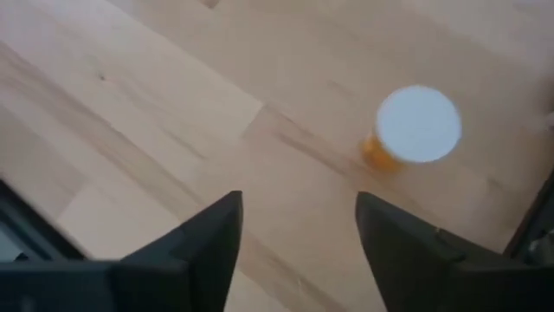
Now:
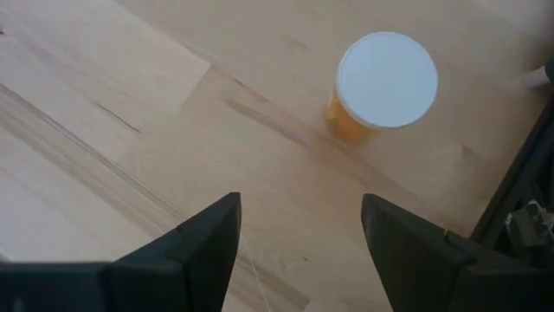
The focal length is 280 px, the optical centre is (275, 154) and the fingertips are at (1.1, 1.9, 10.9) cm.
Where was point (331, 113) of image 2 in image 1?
[368, 147]
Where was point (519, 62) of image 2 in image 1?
[541, 104]
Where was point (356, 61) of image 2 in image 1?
[392, 109]
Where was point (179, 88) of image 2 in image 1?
[237, 123]
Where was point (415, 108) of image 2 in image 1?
[440, 147]
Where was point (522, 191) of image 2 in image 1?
[545, 222]
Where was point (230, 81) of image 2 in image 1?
[281, 118]
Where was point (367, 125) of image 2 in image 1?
[398, 158]
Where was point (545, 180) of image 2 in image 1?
out of view
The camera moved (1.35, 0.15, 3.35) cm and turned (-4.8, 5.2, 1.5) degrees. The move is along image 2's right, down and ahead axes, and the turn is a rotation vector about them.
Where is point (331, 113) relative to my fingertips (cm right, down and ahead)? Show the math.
In image 1: (368, 147)
Lens distortion: small
Without the rotation = (368, 147) rotated by (4.8, -5.2, -1.5) degrees = (340, 122)
Parallax in x = 340 - 331 = 9 px, too small to triangulate
Depth by eye ~ 17.4 cm
Right of the camera = (x - centre x) * depth / focal length = (331 - 275) * 17.4 / 280 = 3.5 cm
Down from the camera = (y - centre y) * depth / focal length = (113 - 154) * 17.4 / 280 = -2.5 cm
Offset = (right, down, depth) - fingertips = (3.5, -2.5, 17.4) - (1.1, 1.9, 10.9) = (2.4, -4.4, 6.5) cm
Would closing now pinch that exact spot? no
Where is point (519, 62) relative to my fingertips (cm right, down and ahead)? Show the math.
In image 1: (541, 104)
Lens distortion: small
Without the rotation = (541, 104) rotated by (4.8, -5.2, -1.5) degrees = (499, 78)
Parallax in x = 499 - 519 = -20 px
Pixels from centre = 499 - 275 = 224 px
Depth = (focal length * move right - pixels from centre * move ahead) / parallax = (280 * 1.35 - 224 * 3.35) / (-20) = (378 - 750.4) / (-20) = -372.4 / (-20) = 18.6 cm
Right of the camera ~ 16.5 cm
Down from the camera ~ -6.2 cm
Offset = (right, down, depth) - fingertips = (16.5, -6.2, 18.6) - (1.1, 1.9, 10.9) = (15.4, -8.1, 7.7) cm
Would closing now pinch that exact spot? no
